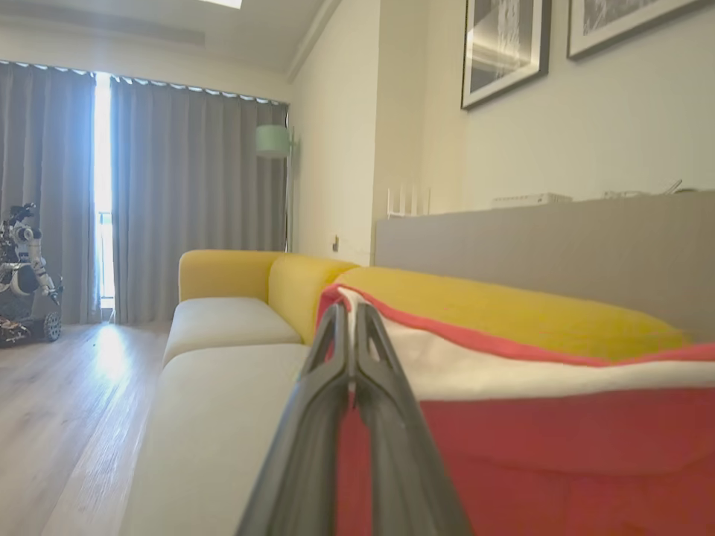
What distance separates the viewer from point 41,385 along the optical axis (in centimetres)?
172.2

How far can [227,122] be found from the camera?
3401 millimetres

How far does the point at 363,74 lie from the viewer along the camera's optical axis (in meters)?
1.962

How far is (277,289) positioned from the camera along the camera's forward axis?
2304 millimetres

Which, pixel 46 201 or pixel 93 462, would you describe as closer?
pixel 93 462

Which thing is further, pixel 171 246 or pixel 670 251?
pixel 171 246

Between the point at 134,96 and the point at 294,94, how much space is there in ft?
4.533

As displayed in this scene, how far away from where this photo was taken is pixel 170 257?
3.236m

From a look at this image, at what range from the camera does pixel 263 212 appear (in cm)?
355.6

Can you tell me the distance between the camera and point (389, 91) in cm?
181.7

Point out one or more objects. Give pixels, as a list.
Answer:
- red garment [580, 446]

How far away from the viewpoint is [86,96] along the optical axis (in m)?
2.920

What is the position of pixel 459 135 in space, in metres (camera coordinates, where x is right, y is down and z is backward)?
(0.457, -0.591, -1.656)

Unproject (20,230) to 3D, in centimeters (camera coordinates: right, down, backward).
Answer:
(-240.6, -27.3, -246.3)

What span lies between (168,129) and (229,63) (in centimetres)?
83.1

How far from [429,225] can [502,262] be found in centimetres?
39.3

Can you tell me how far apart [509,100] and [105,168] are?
3148 mm

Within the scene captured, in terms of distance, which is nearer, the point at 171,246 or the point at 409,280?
the point at 409,280
